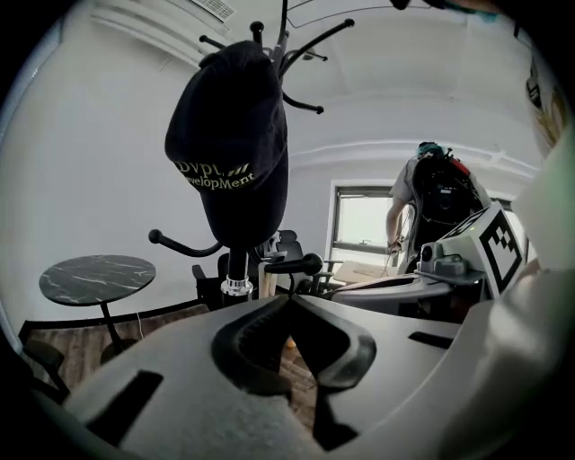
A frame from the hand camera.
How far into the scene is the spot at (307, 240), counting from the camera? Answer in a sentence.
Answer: Along the camera's viewing axis, the spot at (307, 240) is 1.92 meters out.
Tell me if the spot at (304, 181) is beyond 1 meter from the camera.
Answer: yes
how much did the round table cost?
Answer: i can't tell its price from a photo.
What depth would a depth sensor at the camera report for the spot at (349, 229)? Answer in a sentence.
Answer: In camera coordinates, the spot at (349, 229) has a depth of 1.94 meters.
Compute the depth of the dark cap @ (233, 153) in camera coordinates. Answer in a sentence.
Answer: Seen from the camera, the dark cap @ (233, 153) lies at a depth of 0.09 meters.
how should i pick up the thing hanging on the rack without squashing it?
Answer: grip it lightly by the brim
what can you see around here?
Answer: there's a dark cap on a coat rack, a round marble-look table, a window, a person, a black and white marker and black gripper jaws.
